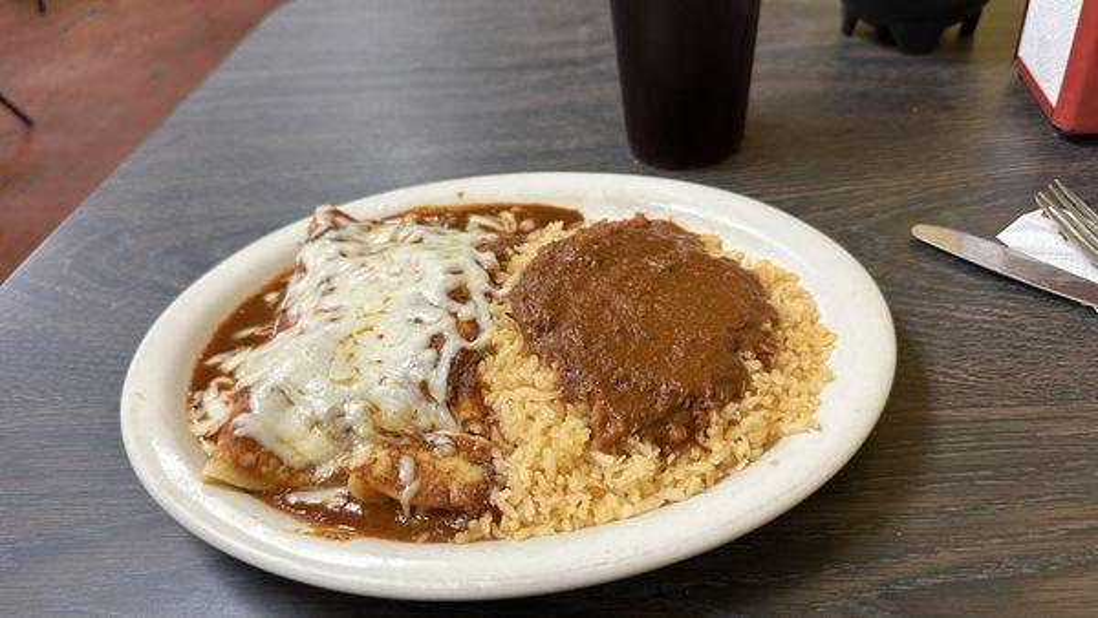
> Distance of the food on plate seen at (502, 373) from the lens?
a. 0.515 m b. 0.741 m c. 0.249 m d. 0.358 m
a. 0.515 m
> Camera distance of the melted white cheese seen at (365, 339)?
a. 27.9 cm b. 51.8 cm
b. 51.8 cm
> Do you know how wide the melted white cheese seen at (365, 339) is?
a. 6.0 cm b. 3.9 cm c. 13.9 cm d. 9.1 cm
d. 9.1 cm
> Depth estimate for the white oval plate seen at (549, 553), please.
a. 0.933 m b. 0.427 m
b. 0.427 m
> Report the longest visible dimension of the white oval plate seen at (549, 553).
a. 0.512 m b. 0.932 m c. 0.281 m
c. 0.281 m
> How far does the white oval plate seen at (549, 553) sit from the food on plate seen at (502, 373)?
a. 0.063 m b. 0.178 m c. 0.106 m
c. 0.106 m
